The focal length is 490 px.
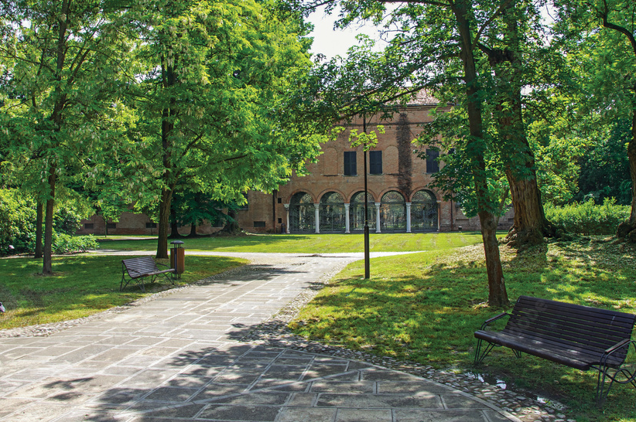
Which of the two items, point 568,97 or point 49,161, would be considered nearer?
point 568,97

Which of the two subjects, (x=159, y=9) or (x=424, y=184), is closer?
(x=159, y=9)

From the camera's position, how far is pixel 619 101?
11279 mm

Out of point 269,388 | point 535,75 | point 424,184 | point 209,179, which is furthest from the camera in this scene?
point 424,184

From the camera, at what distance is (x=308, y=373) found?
5534 mm

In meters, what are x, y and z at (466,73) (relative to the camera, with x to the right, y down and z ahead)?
(2.70, -2.51, 8.72)

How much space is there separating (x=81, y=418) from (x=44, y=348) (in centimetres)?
274

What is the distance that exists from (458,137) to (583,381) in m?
5.91

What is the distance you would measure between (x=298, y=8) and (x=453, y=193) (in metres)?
4.81

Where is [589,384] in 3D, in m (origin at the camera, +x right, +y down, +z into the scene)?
(2.83, 1.80, 5.10)

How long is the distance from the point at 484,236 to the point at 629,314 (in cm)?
406

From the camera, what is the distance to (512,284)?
11208 millimetres

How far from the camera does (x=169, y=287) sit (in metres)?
12.0

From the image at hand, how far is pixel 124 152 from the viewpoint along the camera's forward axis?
13.0 metres

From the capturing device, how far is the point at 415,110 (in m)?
38.7

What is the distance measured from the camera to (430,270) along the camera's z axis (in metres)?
13.8

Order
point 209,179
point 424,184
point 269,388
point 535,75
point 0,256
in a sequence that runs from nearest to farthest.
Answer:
point 269,388, point 535,75, point 209,179, point 0,256, point 424,184

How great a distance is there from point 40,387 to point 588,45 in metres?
15.9

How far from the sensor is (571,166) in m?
23.8

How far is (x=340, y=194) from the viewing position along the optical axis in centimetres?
4052

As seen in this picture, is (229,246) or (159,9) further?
(229,246)

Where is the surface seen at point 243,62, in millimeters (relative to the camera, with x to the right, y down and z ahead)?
(-2295, -4560, 14829)

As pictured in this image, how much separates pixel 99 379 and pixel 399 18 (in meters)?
9.00
